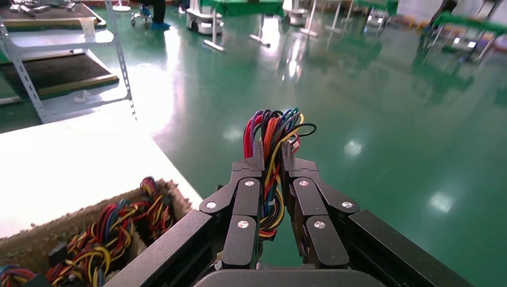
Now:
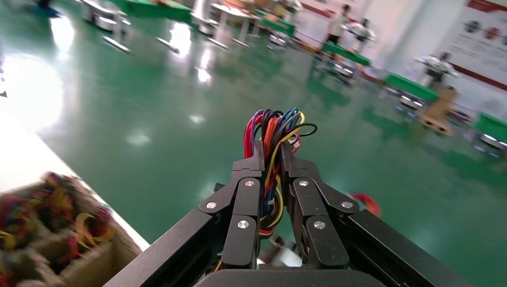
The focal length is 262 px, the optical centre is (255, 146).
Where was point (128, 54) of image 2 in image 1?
[224, 54]
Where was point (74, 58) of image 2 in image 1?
[180, 62]
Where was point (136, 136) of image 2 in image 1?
[231, 131]
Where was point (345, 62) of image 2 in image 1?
[466, 34]
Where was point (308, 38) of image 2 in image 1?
[414, 12]
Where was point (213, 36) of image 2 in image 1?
[304, 26]
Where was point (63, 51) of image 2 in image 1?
[172, 57]
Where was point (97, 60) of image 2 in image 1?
[198, 62]
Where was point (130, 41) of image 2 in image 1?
[225, 41]
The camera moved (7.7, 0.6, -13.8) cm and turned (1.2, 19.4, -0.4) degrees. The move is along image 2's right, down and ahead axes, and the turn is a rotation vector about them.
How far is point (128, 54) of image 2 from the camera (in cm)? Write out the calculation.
Same point in image 1: (224, 54)
Lens distortion: small
With the camera's turn undone = (224, 54) rotated by (-1.2, -19.4, 0.4) degrees = (128, 50)
Shift in y = 50 - 54 = -4 px, too small to triangulate
Depth by eye: about 344.1 cm
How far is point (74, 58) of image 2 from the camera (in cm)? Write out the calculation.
Same point in image 1: (180, 62)
Lens distortion: small
With the camera's turn undone = (180, 62) rotated by (-1.2, -19.4, 0.4) degrees = (71, 53)
Shift in y = 53 - 58 = -5 px, too small to triangulate
Depth by eye: about 293.2 cm
